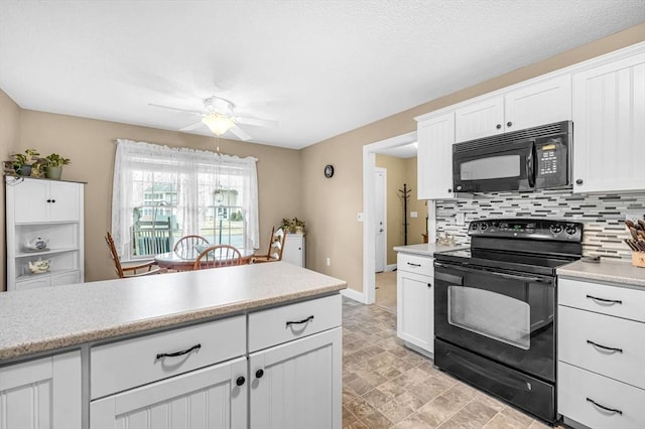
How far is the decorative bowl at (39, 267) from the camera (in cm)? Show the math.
Edge pixels: (28, 266), (50, 266)
True size ≈ 23.8 cm
Apparent size = 50 - 28 = 22 px
Focal length ≈ 300 px
Depth = focal length × true size / apparent size = 300 × 23.8 / 22 = 324.5 cm
